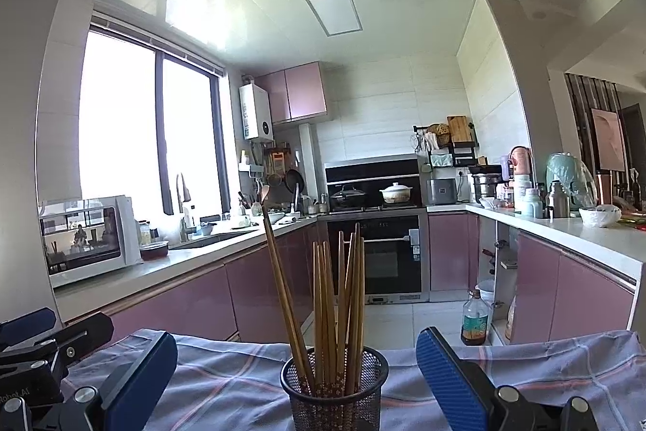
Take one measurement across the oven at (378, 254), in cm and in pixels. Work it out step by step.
Actual size ≈ 77.0 cm
Edges: (376, 211), (381, 303)
Apparent size = √((381 - 376)² + (303 - 211)²) = 92 px
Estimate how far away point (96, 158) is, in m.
1.250
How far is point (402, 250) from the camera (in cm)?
227.5
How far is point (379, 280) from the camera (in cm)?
240.7
